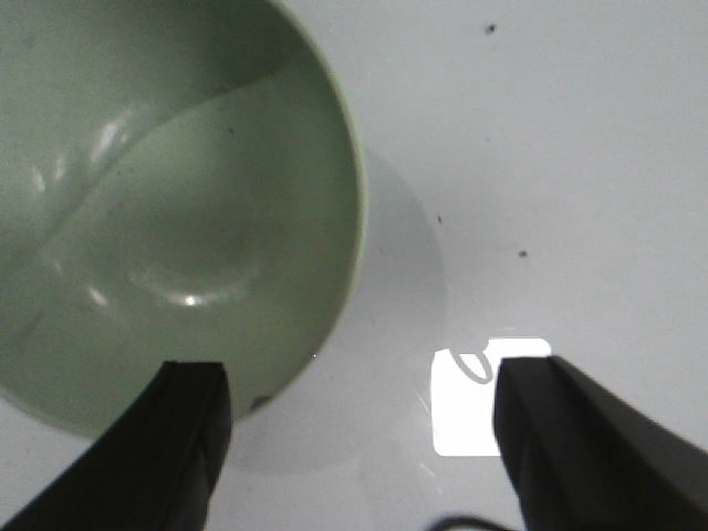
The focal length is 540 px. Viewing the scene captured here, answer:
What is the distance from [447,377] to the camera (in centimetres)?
21.4

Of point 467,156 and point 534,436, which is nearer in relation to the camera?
point 534,436

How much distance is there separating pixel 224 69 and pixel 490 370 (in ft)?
0.494

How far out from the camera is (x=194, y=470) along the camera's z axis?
84 mm

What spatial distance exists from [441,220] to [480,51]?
0.215ft

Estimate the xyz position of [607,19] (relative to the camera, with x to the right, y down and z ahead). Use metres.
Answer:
(0.096, -0.087, 0.205)

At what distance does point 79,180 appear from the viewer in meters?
0.214

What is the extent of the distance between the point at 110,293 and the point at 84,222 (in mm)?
30

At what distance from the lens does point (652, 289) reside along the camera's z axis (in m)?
0.208

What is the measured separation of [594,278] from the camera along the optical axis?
0.209 m

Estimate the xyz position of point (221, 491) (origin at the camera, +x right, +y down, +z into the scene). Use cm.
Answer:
(-5.2, 9.6, 22.1)

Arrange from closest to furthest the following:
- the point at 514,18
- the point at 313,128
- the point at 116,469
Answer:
the point at 116,469 < the point at 313,128 < the point at 514,18

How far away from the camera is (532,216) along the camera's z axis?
210mm

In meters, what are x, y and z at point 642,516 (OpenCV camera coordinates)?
(0.037, 0.034, 0.070)

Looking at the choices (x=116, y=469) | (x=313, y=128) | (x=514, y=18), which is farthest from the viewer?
(x=514, y=18)

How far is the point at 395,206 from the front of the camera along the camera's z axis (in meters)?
0.212

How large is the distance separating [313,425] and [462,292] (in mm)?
79

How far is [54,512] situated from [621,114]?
0.213 metres

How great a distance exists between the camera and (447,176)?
0.211 m

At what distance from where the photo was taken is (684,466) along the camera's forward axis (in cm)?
7.2

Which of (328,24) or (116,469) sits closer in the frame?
(116,469)

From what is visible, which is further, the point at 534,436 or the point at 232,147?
the point at 232,147

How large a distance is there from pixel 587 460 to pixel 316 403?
0.489ft
